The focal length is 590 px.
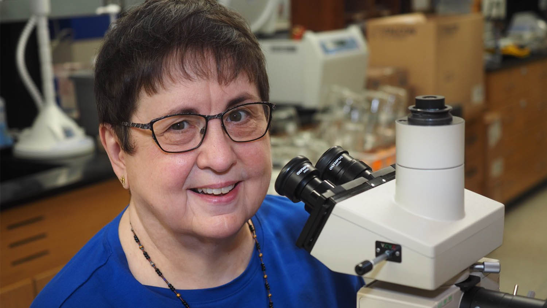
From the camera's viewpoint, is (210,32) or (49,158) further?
(49,158)

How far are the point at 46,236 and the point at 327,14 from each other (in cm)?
374

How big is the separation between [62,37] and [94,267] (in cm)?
287

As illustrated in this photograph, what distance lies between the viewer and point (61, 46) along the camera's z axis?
142 inches

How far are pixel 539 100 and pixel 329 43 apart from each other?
282cm

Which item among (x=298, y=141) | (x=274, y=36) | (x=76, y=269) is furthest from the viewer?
(x=274, y=36)

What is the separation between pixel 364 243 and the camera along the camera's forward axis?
2.56ft

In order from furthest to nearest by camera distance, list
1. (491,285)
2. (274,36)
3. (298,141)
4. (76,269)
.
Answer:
(274,36)
(298,141)
(76,269)
(491,285)

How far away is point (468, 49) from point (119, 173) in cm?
308

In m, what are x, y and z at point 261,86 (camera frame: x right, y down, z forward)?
(-0.02, -0.12, 1.08)

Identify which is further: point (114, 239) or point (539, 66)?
point (539, 66)

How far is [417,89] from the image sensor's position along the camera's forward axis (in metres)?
3.43

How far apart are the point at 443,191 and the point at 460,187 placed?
29mm

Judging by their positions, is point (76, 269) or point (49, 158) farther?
point (49, 158)

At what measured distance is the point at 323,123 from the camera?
2572mm

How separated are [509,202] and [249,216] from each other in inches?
155

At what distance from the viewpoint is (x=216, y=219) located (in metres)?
0.98

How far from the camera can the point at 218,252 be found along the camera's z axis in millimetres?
1089

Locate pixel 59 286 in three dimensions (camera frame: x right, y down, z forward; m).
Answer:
(-0.38, 0.24, 1.05)

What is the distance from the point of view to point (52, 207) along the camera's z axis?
223cm

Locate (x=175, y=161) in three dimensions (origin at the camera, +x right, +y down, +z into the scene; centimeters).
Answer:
(-16, 1, 95)

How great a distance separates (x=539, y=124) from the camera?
4.93 m

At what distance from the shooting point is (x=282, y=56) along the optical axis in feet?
9.41
